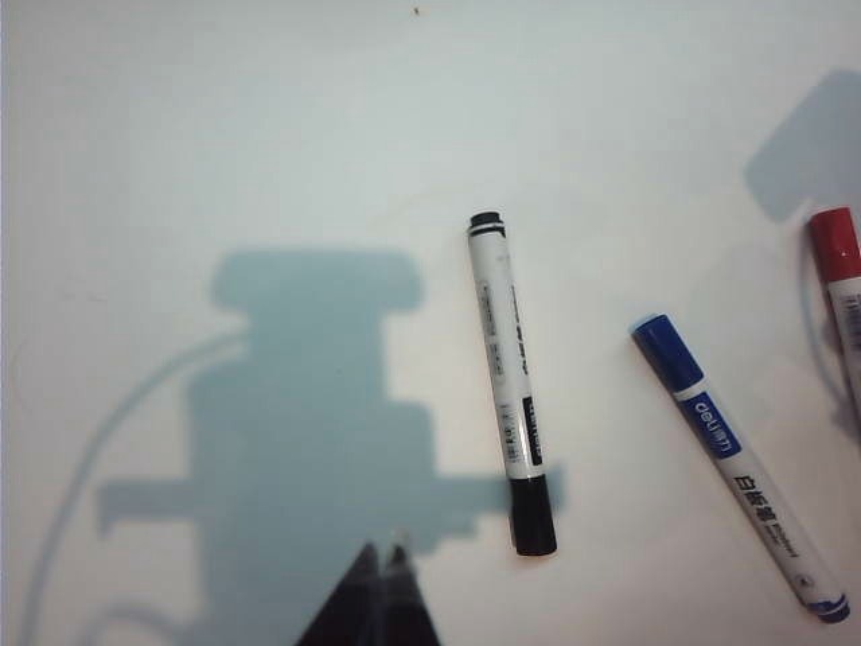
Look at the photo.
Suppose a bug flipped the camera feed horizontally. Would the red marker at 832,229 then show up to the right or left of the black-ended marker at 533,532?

left

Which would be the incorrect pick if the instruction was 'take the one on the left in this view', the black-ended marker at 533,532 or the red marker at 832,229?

the red marker

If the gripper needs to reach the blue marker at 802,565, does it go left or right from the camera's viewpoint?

right

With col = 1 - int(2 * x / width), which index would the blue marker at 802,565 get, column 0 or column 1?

column 0

